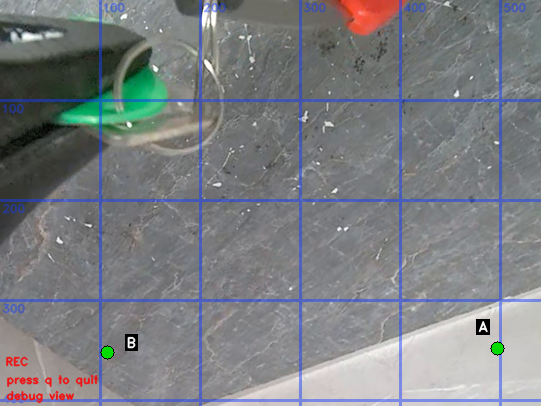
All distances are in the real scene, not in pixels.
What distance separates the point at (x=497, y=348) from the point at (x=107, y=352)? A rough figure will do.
Approx. 53 cm.

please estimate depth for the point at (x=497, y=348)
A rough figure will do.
Approx. 67 cm.

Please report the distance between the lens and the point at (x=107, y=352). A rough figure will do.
Approx. 74 cm.

